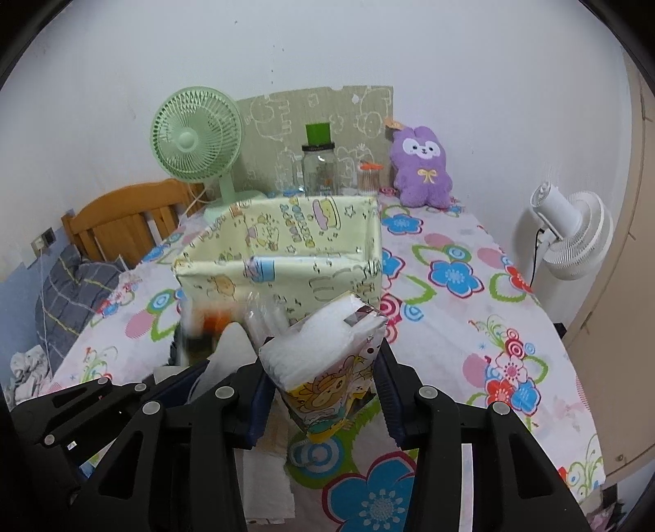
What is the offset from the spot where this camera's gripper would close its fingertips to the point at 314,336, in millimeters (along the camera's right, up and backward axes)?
(-5, 15, 35)

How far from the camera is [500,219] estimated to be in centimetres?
64.3

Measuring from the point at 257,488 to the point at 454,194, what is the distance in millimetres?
758

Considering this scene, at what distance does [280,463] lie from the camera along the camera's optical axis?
152mm

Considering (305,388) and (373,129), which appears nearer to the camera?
(305,388)

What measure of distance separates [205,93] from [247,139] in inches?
9.95

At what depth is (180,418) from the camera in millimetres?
64

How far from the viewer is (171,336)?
269mm

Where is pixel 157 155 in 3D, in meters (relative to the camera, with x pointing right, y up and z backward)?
(-0.371, 0.276, -0.415)

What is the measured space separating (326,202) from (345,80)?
431 millimetres

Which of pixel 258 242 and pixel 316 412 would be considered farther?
pixel 258 242

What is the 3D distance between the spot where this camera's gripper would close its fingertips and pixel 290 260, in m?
0.09

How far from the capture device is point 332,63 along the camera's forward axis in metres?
0.45

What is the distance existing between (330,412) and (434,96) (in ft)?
2.28

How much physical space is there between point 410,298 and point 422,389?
0.23m

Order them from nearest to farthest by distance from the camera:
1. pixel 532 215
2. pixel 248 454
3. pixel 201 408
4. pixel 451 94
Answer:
pixel 201 408, pixel 248 454, pixel 451 94, pixel 532 215

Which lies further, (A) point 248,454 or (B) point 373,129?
(B) point 373,129

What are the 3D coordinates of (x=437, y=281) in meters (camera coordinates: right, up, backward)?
(0.147, -0.002, -0.310)

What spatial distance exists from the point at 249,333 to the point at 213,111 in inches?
16.88

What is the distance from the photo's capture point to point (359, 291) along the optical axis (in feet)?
0.65

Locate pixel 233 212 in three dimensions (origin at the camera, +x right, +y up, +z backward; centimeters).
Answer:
(-12.4, 9.2, -31.7)

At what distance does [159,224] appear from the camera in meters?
0.73

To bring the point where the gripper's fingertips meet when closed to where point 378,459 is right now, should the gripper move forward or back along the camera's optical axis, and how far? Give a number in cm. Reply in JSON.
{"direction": "forward", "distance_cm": 2.3}

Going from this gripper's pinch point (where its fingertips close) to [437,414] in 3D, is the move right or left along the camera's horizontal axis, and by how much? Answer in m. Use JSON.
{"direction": "right", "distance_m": 0.033}

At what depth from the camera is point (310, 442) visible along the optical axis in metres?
0.17

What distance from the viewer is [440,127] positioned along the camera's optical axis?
20.37 inches

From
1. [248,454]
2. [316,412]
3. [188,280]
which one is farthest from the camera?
[188,280]
